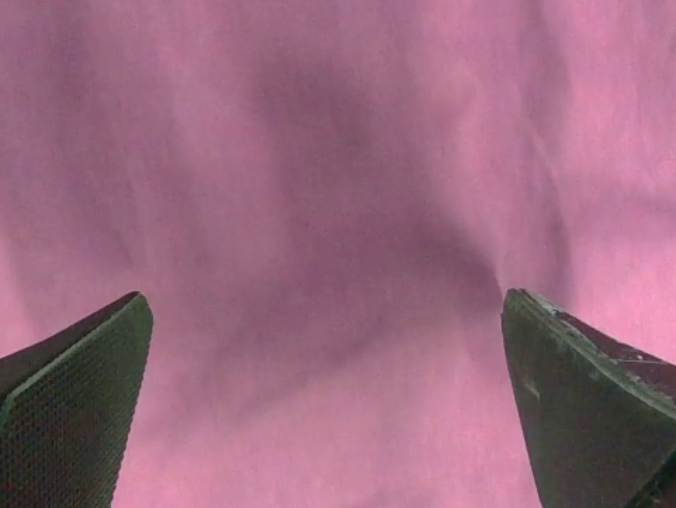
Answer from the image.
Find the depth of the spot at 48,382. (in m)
It's roughly 0.094 meters from the lens.
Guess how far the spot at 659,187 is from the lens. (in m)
Depth: 0.155 meters.
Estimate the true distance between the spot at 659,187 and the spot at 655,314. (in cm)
About 3.5 centimeters.
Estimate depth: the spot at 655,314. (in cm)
Looks like 16.7 centimeters.
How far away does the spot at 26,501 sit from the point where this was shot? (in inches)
It's 3.5 inches away.
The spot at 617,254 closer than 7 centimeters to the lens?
no
